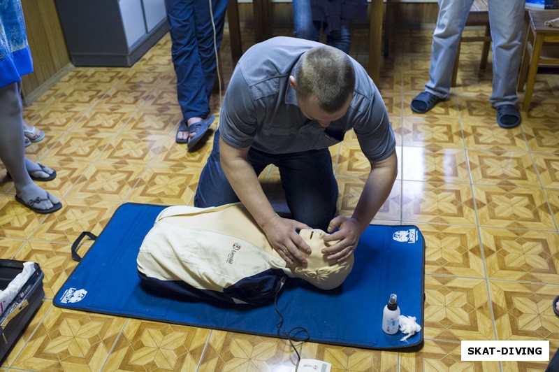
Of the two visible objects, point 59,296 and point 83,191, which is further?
point 83,191

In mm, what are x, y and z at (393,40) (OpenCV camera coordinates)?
(700, -893, 3283)

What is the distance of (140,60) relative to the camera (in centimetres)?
317

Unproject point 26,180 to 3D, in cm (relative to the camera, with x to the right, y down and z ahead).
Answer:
(-94, -2, 199)

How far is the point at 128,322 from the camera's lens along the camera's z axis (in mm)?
1543

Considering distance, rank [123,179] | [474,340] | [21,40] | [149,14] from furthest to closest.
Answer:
1. [149,14]
2. [123,179]
3. [21,40]
4. [474,340]

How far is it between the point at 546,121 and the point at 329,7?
1088 millimetres

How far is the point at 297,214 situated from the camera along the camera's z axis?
1.71m

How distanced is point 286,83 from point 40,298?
0.99 metres

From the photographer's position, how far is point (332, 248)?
145 centimetres

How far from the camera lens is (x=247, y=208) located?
152 cm

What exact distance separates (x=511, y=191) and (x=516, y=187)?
4cm

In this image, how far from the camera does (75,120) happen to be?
258 cm

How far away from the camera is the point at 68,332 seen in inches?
60.1

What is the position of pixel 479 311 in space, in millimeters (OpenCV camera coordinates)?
(571, 357, 1526)

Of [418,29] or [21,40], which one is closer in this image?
[21,40]

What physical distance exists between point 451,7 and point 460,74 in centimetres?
58

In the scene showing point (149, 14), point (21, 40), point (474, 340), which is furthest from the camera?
point (149, 14)

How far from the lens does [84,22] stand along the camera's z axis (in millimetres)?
2943

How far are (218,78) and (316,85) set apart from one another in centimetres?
164

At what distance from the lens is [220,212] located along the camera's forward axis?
160 cm

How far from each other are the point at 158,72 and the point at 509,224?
2.04 meters

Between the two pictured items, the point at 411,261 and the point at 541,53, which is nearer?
the point at 411,261
